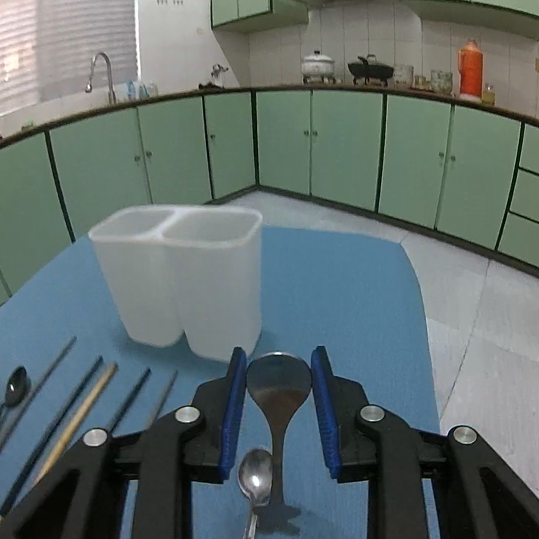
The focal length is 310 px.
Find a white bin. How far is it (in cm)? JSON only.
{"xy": [212, 245], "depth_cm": 21.0}
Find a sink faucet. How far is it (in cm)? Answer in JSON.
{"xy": [89, 88], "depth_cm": 124.4}
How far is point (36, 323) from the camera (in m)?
0.315
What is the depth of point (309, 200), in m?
2.050
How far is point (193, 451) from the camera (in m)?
0.065
